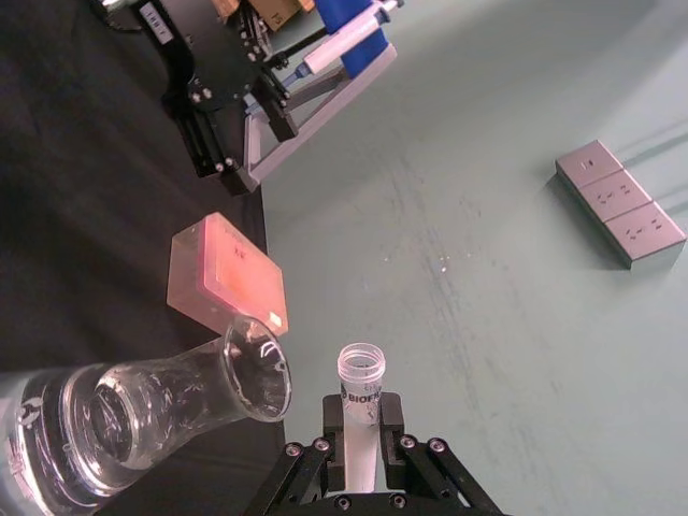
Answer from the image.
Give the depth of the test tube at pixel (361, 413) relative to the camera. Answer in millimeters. 150mm
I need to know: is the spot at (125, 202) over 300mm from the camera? yes
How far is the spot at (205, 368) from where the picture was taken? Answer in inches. 6.5in
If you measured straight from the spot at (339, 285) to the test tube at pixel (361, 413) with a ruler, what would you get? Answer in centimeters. 80.1cm
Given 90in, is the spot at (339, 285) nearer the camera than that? yes
